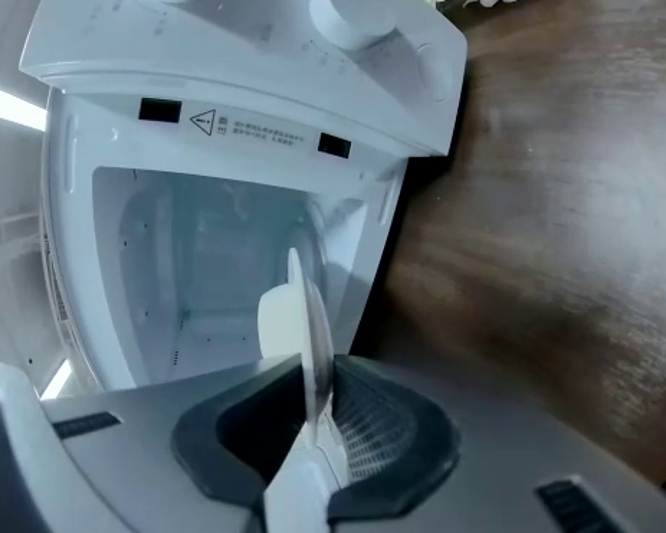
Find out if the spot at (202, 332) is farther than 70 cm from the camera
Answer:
nope
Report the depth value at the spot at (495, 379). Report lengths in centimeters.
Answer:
Depth: 11.4 cm.
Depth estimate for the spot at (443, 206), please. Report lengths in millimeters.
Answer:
That's 152 mm.
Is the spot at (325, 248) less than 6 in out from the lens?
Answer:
nope
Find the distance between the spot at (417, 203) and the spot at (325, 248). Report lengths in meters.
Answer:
~0.098 m
